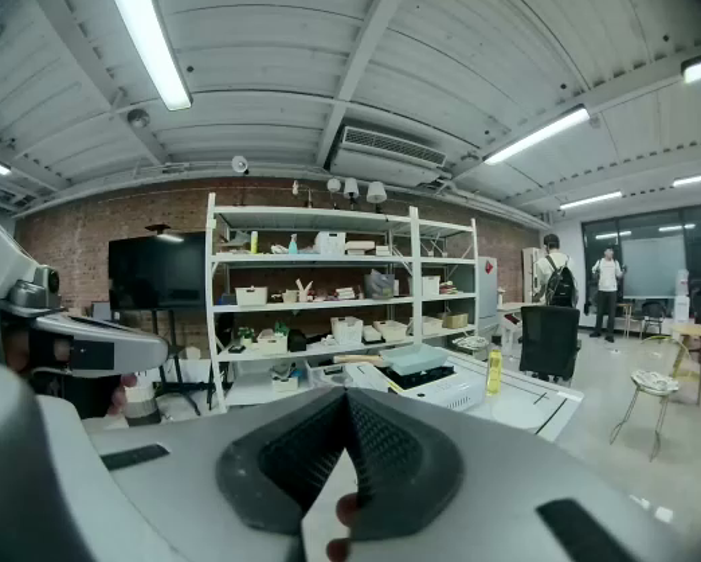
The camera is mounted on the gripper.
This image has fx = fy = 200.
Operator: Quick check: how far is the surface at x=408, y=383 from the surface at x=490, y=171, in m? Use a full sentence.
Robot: A straight line from the surface at x=408, y=383 to the surface at x=490, y=171 would be 3.68 m long.
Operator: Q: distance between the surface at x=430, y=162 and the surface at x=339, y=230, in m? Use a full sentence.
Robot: The real-world distance between the surface at x=430, y=162 and the surface at x=339, y=230 is approximately 1.43 m.
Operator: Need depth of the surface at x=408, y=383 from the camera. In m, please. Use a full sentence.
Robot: From the viewpoint of this photo, the surface at x=408, y=383 is 0.59 m away.
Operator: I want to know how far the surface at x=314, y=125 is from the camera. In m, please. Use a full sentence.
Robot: In camera coordinates, the surface at x=314, y=125 has a depth of 2.02 m.
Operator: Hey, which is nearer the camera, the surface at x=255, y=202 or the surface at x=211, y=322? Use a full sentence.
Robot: Measured from the camera, the closer of the surface at x=255, y=202 and the surface at x=211, y=322 is the surface at x=211, y=322.
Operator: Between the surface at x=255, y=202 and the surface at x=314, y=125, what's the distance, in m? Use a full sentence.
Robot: From the surface at x=255, y=202 to the surface at x=314, y=125 it is 1.16 m.
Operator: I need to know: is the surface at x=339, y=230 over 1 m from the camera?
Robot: Yep.
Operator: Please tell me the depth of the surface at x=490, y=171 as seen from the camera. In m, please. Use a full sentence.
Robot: In this image, the depth of the surface at x=490, y=171 is roughly 2.74 m.
